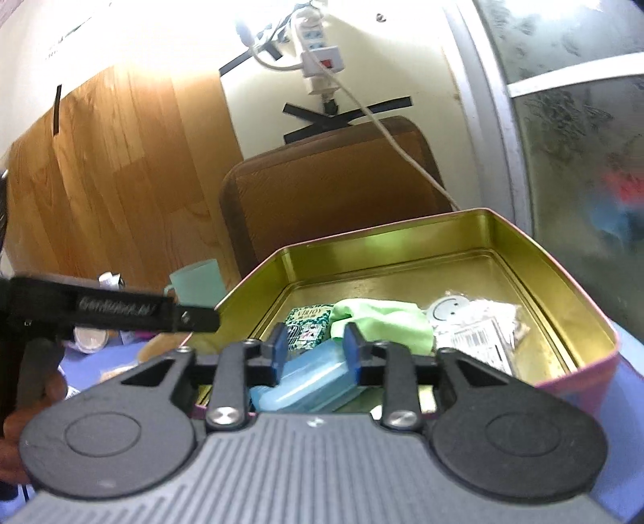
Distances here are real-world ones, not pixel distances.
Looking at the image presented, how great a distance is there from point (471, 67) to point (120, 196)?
711 mm

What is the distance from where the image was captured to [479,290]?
0.949ft

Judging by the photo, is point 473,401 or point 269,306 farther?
point 269,306

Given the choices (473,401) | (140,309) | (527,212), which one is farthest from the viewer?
(527,212)

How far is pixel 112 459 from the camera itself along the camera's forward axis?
0.109ft

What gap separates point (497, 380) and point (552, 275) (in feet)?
0.584

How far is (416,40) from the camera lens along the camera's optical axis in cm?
41.6

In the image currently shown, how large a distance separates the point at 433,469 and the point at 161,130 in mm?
581

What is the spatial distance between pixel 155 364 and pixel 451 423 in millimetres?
79

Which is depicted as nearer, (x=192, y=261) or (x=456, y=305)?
(x=456, y=305)

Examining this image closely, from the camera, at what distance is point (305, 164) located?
1.509 feet

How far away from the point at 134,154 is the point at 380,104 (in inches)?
18.45

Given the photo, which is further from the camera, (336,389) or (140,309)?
(336,389)

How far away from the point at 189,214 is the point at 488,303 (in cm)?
49.3

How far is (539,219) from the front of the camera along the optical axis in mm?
398

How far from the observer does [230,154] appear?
18.81 inches

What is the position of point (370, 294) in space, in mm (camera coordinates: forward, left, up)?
(364, -70, -53)

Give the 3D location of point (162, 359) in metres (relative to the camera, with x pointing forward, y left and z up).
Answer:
(0.075, 0.046, -0.032)

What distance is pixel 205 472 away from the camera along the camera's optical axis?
3.7cm

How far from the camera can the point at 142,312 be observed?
120 millimetres

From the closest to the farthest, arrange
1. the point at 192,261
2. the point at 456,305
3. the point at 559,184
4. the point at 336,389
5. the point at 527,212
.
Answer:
the point at 336,389, the point at 456,305, the point at 559,184, the point at 527,212, the point at 192,261

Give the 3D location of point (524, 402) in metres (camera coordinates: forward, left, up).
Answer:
(0.048, -0.049, -0.035)

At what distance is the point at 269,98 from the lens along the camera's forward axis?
1.483 ft
